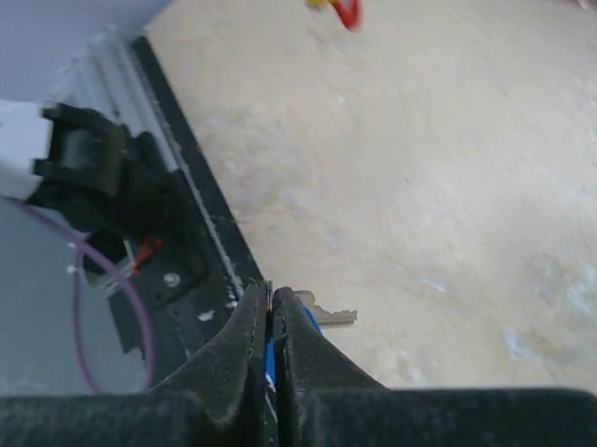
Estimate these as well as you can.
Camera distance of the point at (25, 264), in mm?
599
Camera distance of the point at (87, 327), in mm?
525
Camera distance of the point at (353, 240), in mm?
427
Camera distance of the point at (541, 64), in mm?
402
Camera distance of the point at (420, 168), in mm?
420
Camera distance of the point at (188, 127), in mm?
560
